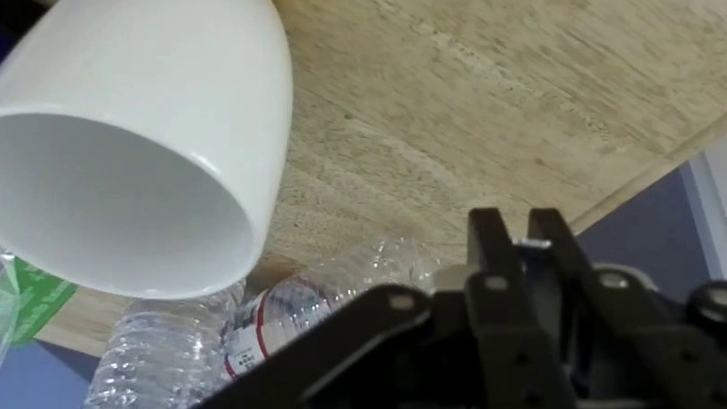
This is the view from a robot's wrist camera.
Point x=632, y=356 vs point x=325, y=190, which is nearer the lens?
point x=632, y=356
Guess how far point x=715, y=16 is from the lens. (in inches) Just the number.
10.0
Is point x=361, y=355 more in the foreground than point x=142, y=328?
Yes
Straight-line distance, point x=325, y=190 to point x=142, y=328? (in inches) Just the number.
6.2
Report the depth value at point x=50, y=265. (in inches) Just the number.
9.3
